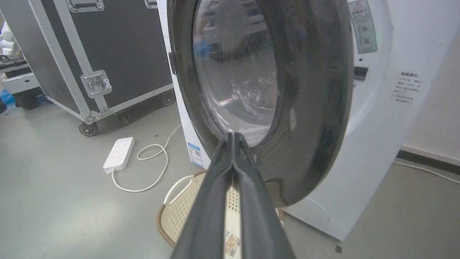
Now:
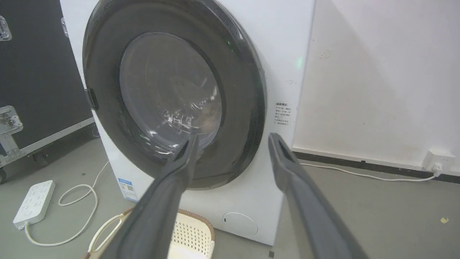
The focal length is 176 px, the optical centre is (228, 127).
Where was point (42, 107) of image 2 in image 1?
[126, 73]
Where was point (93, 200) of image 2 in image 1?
[165, 159]
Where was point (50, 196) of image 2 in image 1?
[130, 150]
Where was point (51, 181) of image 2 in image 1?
[132, 138]
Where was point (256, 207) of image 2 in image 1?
[333, 197]
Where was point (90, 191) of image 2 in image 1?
[162, 151]
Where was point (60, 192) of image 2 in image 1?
[138, 148]
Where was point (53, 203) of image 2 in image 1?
[132, 156]
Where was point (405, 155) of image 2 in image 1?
out of view
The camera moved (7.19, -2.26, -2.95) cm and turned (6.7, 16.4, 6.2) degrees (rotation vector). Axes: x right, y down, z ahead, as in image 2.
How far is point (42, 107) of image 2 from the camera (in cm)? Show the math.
Match in image 1: (126, 73)
Lens distortion: too large to triangulate
Depth by eye ≈ 87.8 cm
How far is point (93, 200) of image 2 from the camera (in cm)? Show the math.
Match in image 1: (165, 159)
Lens distortion: small
Without the rotation = (165, 159) rotated by (-6.7, -16.4, -6.2) degrees = (102, 199)
Shift in x = 102 - 93 = 9 px, too small to triangulate
Depth by eye ≈ 75.5 cm
